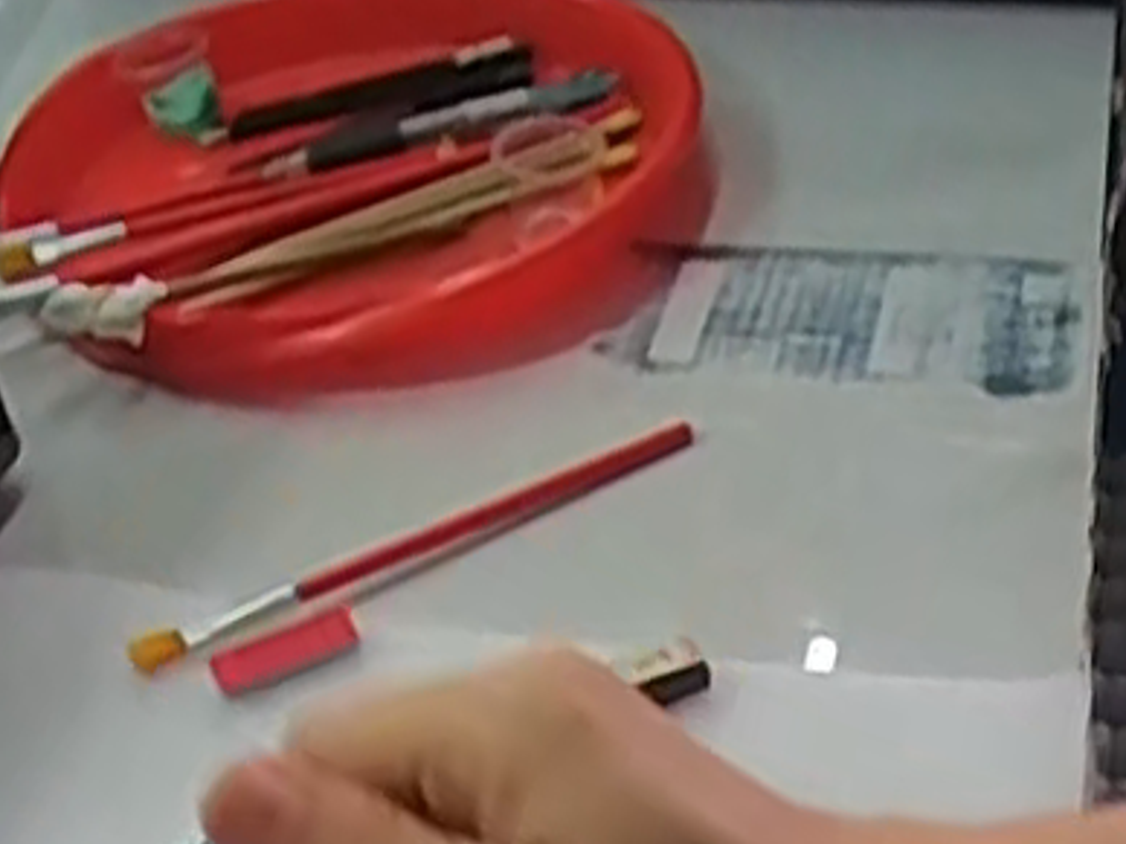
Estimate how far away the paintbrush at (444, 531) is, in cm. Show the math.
Opposite edges: (130, 663), (692, 429)
True size across the view ≈ 16.8 cm
Size in the image = √((692 − 130)² + (663 − 429)²) = 609 px
Focal length ≈ 1810 px
Distance = focal length × true size ÷ size in the image = 1810 × 16.8 ÷ 609 = 49.9 cm
